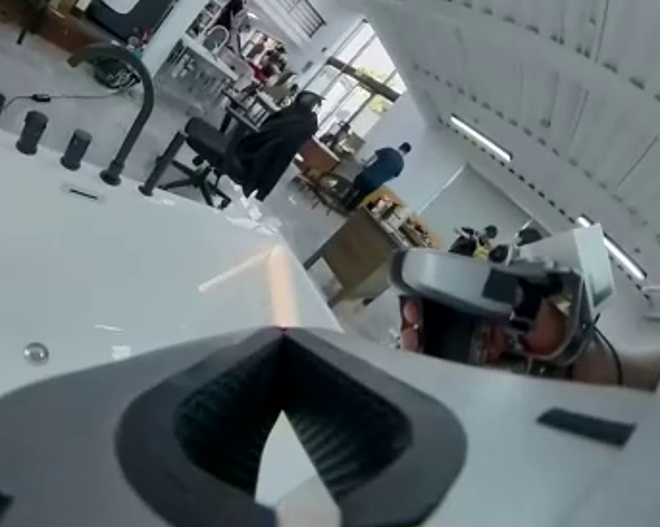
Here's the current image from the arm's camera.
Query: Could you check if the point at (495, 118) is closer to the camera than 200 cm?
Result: nope
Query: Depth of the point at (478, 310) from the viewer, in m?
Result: about 0.194 m
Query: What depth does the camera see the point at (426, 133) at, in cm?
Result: about 430.7 cm
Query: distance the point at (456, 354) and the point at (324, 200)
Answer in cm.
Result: about 432.2 cm
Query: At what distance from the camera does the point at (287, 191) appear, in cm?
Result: about 365.2 cm
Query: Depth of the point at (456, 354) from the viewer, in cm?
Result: about 23.2 cm
